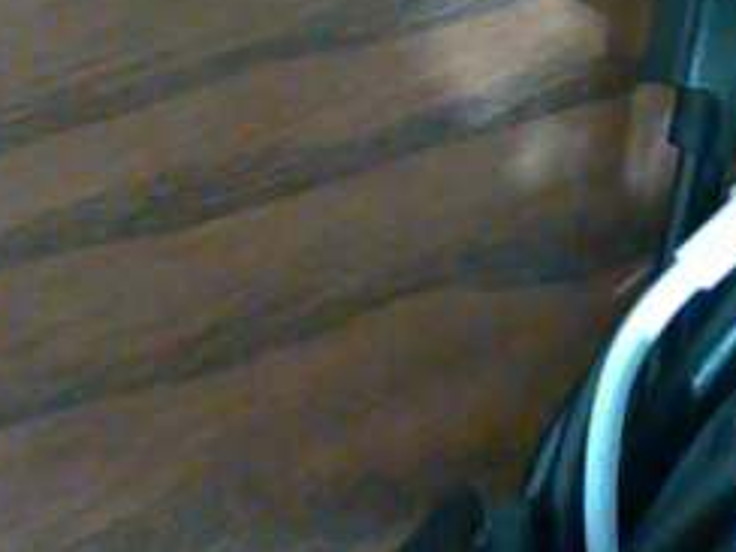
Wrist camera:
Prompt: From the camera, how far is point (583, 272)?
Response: 9.9 cm

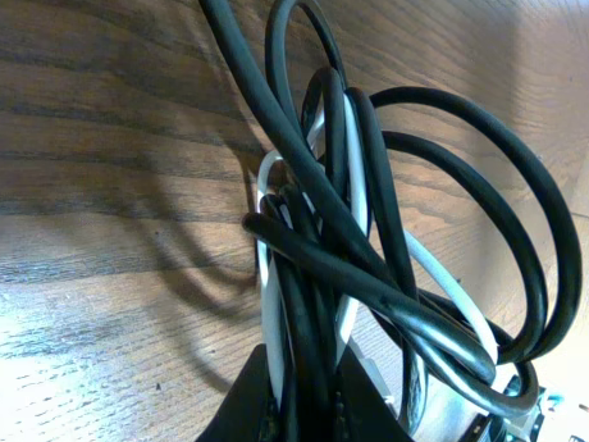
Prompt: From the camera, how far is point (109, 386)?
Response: 12.1 cm

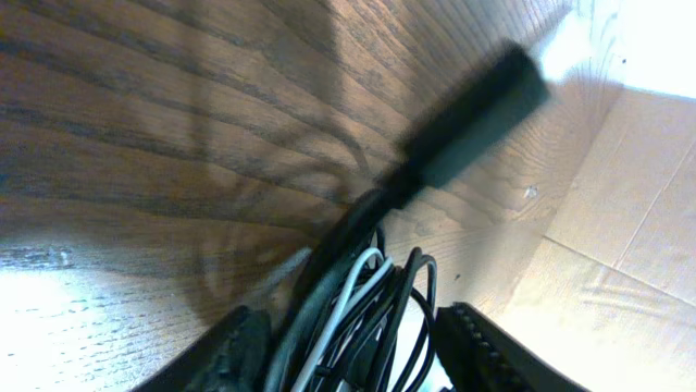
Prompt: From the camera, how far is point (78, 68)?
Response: 6.9 cm

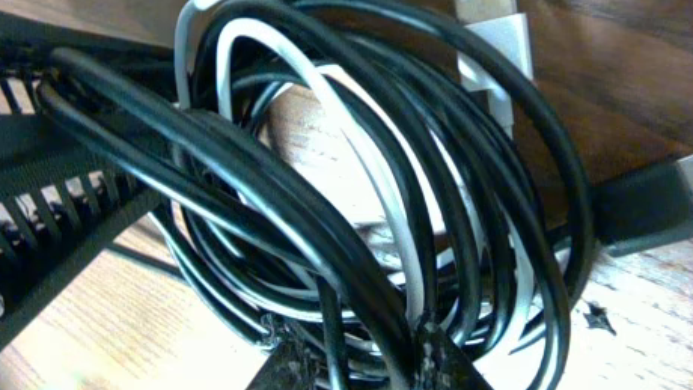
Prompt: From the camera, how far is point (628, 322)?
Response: 10.7 cm

